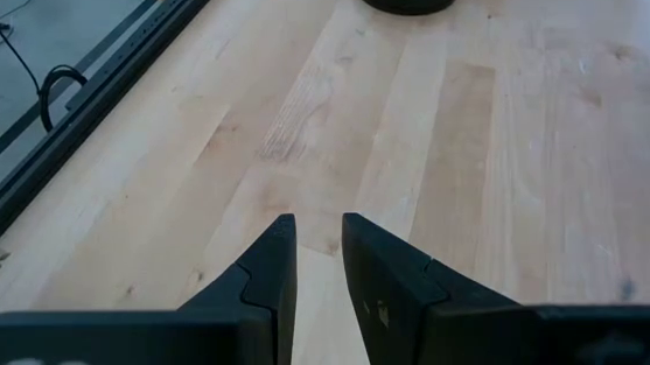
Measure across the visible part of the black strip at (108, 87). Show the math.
Actual size ~ 3.5 cm
Endpoints: (95, 76), (120, 98)
Size in pixels = sqrt((120 - 95)**2 + (98 - 76)**2) = 33 px
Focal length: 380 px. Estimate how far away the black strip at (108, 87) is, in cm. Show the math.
Distance = focal length * actual size / size in pixels = 380 * 3.5 / 33 = 40.3 cm
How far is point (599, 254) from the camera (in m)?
0.263
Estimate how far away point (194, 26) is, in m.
0.450
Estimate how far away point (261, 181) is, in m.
0.315
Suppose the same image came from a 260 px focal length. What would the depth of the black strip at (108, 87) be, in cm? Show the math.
Distance = focal length * actual size / size in pixels = 260 * 3.5 / 33 = 27.6 cm
